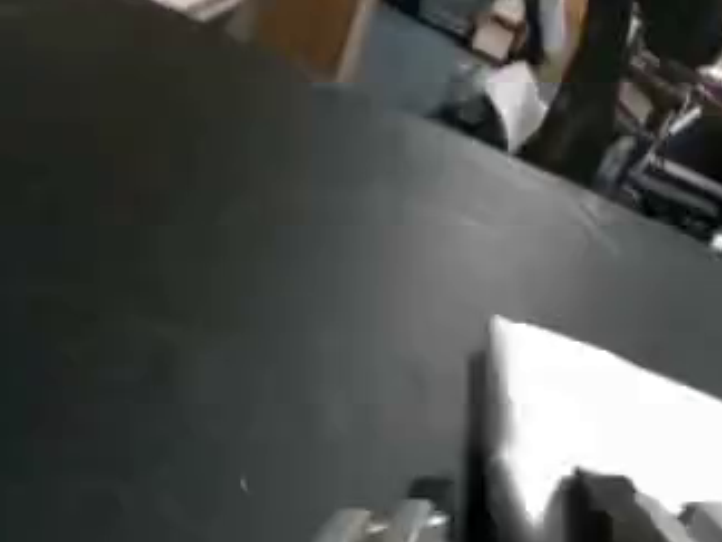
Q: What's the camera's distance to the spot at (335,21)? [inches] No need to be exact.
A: 41
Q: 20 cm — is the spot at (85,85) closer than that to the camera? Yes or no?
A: no
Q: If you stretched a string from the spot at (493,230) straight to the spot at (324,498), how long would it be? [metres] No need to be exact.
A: 0.25
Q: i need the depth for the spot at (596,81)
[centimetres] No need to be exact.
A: 162
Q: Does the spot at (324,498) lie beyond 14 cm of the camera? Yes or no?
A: yes
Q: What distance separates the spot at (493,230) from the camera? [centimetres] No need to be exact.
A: 43
